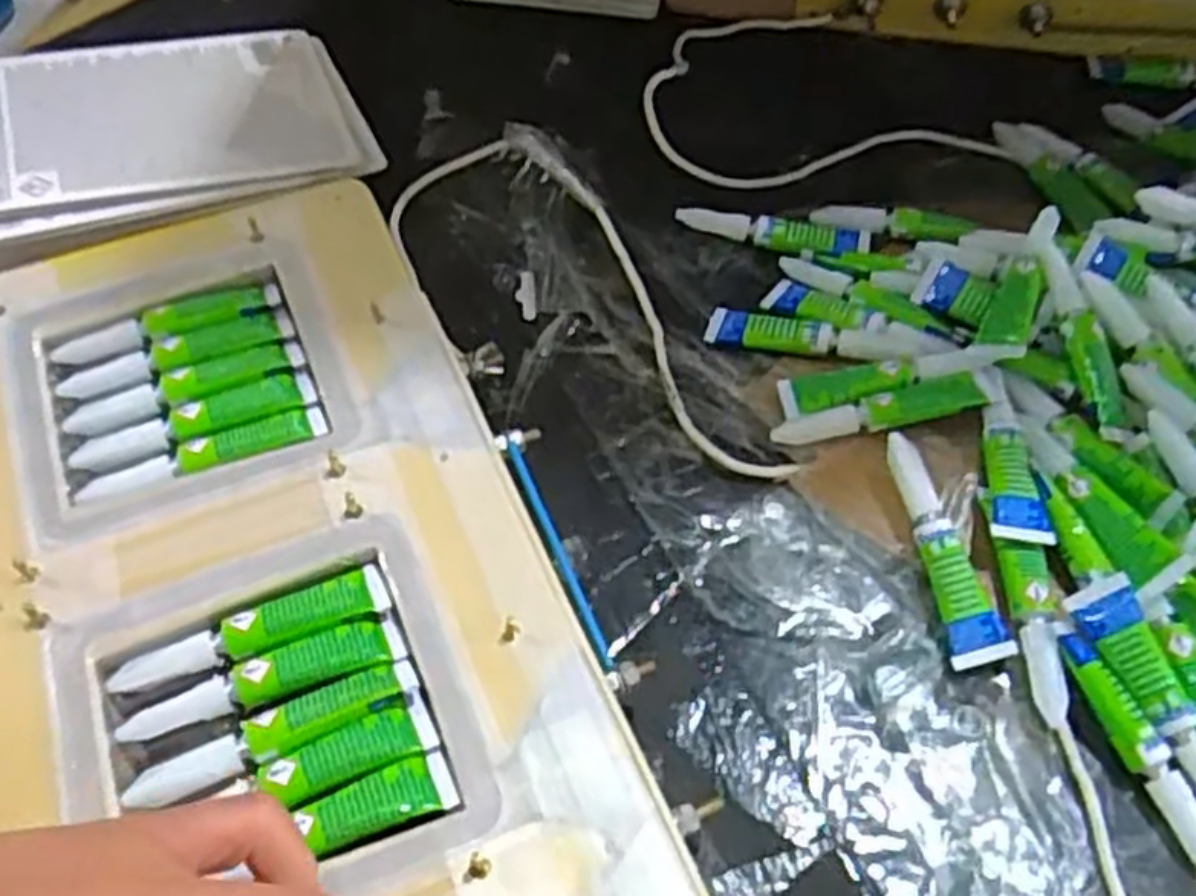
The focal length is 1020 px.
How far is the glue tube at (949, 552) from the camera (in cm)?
34.7
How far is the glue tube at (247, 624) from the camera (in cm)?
30.7
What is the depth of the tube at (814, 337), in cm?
40.4
